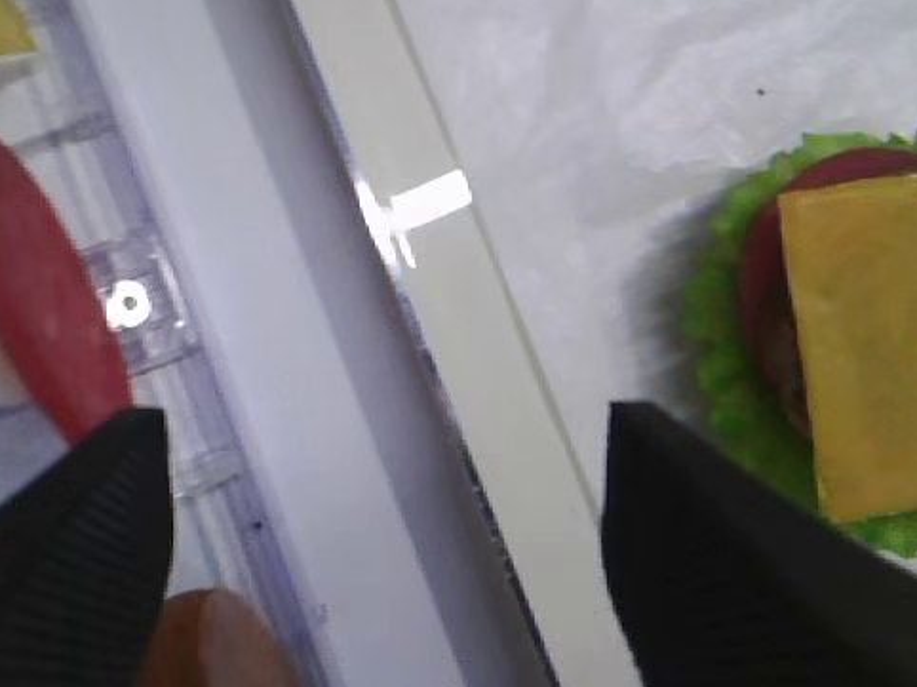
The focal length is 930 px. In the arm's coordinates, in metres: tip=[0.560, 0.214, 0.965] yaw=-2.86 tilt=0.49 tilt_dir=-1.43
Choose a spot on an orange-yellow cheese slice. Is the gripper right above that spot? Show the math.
Orange-yellow cheese slice: at (885, 252)
Going straight down, the gripper lands at: (343, 407)
Offset right in the image ≈ 0.133 m
Offset up in the image ≈ 0.041 m
Image right, in the arm's axes = (cos(yaw), sin(yaw)) = (cos(-2.86), sin(-2.86)) = (-0.961, -0.278)
Image up, in the arm's axes = (-sin(yaw), cos(yaw)) = (0.278, -0.961)
Move = offset right × image right + offset up × image up = 0.133 × (-0.961, -0.278) + 0.041 × (0.278, -0.961) = (-0.116, -0.076) m
Goal = tip + move = (0.560, 0.214) + (-0.116, -0.076) = (0.444, 0.138) m
Length of the move = √((-0.116)² + (-0.076)²) = 0.139 m
Lined up (within 0.02 m)? 0.139 ≥ 0.02, so no
